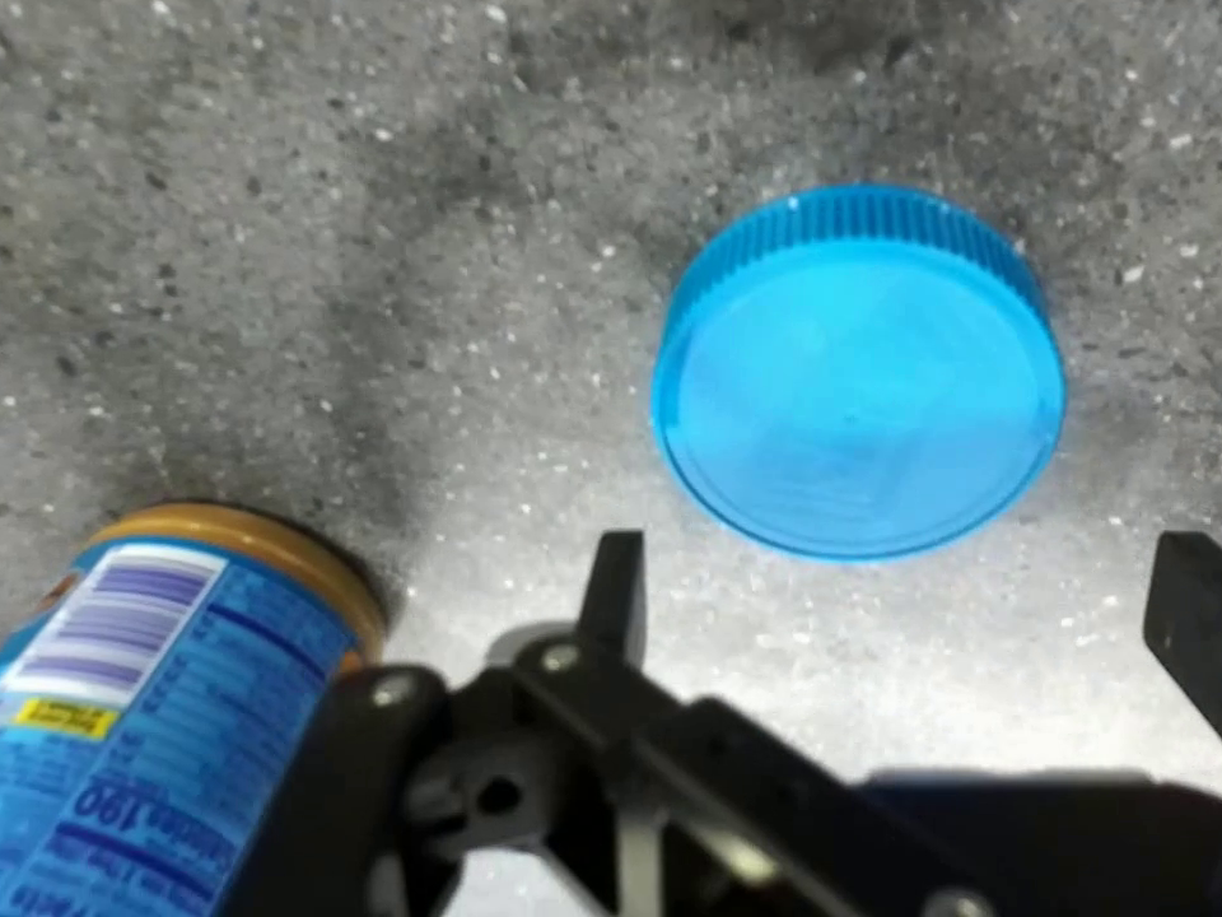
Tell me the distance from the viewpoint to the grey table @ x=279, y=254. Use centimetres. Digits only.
17.1

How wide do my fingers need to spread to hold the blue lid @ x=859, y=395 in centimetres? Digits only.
6.2

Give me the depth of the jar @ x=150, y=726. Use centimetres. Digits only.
17.3

